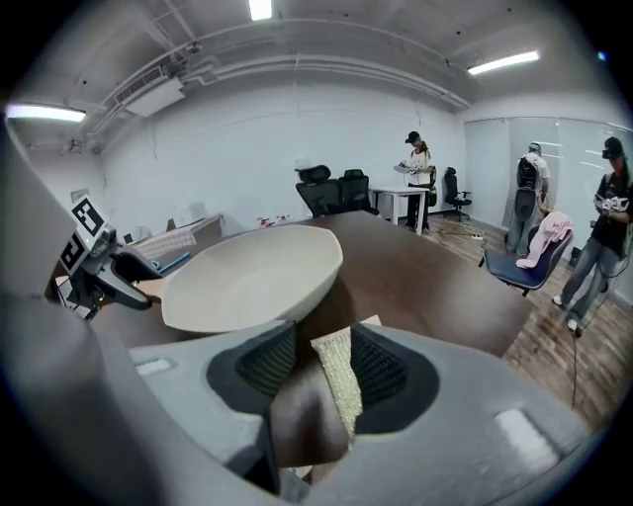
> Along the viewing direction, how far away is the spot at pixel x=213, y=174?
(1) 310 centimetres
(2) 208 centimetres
2
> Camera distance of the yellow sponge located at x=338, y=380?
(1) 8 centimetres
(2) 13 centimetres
2
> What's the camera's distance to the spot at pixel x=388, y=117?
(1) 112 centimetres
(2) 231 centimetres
2
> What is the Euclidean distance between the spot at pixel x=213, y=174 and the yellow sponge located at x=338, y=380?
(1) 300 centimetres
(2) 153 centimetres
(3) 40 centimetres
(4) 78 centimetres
1
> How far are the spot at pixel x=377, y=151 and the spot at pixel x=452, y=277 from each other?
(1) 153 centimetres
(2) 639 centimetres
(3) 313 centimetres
3
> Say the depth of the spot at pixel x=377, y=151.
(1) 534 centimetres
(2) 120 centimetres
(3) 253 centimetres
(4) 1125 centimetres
3
